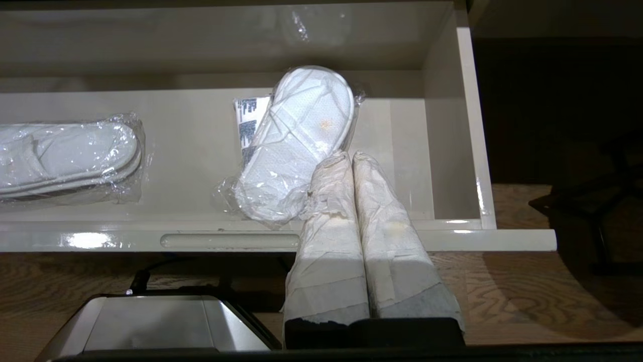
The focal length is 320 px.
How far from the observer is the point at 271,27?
0.444 m

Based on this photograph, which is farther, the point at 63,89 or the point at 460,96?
the point at 63,89

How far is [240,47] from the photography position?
48.5cm

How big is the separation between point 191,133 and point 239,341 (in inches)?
14.73

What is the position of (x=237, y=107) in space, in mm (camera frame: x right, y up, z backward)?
(-135, 115, -507)

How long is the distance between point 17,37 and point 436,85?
606 mm

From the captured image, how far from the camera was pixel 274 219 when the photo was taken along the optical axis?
0.374 metres

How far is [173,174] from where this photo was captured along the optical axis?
0.516 m

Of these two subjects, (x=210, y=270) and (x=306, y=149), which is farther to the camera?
(x=210, y=270)

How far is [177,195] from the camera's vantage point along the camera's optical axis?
507 mm

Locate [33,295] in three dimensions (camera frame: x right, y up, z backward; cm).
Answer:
(-76.2, -29.9, -84.1)

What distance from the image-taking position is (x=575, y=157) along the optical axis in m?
0.901

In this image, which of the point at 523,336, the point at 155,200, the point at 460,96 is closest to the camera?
the point at 460,96

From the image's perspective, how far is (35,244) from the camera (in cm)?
30.8

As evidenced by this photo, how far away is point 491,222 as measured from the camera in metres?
0.338

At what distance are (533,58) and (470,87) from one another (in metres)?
0.833

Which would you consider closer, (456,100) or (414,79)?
(456,100)

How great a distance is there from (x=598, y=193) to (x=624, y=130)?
21.2 cm

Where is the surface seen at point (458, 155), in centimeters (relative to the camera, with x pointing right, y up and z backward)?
(16.5, 3.2, -39.6)

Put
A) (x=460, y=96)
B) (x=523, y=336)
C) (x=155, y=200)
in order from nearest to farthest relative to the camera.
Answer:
(x=460, y=96) < (x=155, y=200) < (x=523, y=336)

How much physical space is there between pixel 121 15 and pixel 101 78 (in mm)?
189

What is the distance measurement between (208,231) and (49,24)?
0.384 meters

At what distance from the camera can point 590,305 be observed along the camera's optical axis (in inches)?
31.72
